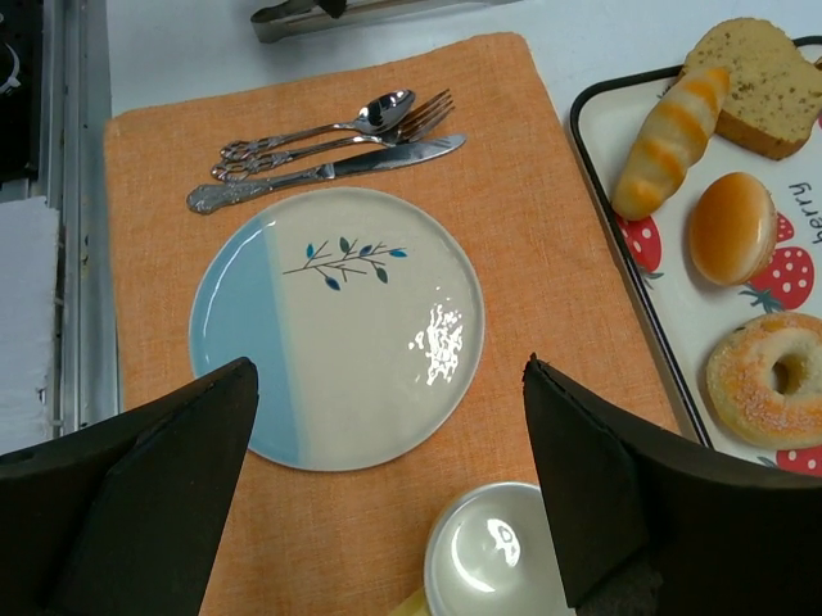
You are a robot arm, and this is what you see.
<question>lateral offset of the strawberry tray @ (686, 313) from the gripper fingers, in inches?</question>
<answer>right: 8.1 in</answer>
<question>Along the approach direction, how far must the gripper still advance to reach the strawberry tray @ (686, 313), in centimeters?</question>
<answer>15.2 cm</answer>
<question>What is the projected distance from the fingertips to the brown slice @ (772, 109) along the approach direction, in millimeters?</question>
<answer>291 mm</answer>
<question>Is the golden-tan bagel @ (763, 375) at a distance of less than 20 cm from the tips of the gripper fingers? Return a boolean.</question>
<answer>false</answer>
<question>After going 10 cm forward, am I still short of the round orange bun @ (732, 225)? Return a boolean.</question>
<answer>true</answer>
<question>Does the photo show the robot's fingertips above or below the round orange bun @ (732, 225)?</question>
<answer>below</answer>
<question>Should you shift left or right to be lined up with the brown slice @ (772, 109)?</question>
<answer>right</answer>
